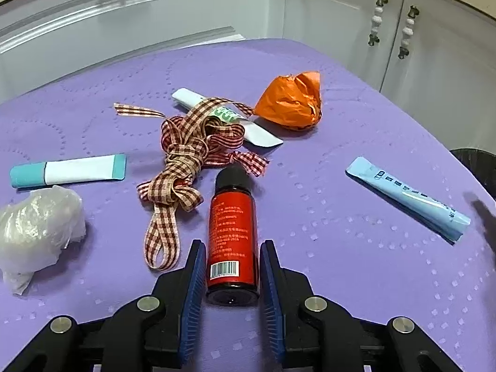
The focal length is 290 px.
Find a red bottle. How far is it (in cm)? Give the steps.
Position in the image: (231, 231)
Endpoints: (208, 235), (257, 235)
Span in the image = 257 - 208 = 49 px
True span: about 2.2 cm
Distance = focal length * true span / span in the image = 290 * 2.2 / 49 = 13.0 cm
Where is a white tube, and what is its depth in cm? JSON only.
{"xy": [260, 134], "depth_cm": 19.5}
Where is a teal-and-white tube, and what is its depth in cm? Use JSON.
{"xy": [69, 170], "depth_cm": 17.4}
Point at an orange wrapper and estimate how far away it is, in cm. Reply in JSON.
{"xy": [291, 103], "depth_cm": 18.5}
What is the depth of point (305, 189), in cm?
17.1
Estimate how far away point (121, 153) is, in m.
0.197
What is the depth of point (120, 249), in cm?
14.4
